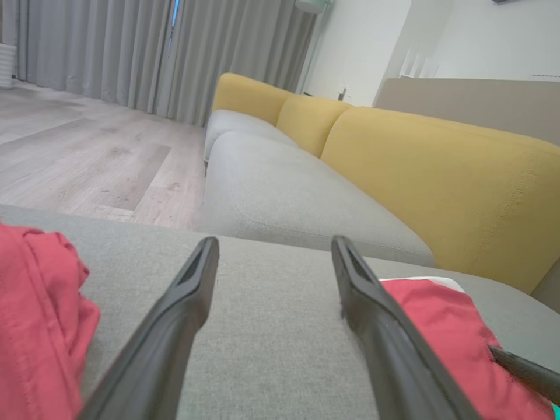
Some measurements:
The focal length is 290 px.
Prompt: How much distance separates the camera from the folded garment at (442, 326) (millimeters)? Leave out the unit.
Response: 266

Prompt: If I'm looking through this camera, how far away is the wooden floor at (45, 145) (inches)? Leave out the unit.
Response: 57.8

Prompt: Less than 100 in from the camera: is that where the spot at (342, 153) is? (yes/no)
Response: Yes

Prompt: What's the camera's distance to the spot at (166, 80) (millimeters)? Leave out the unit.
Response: 3174

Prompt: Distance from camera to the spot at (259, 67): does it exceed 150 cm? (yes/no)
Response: Yes

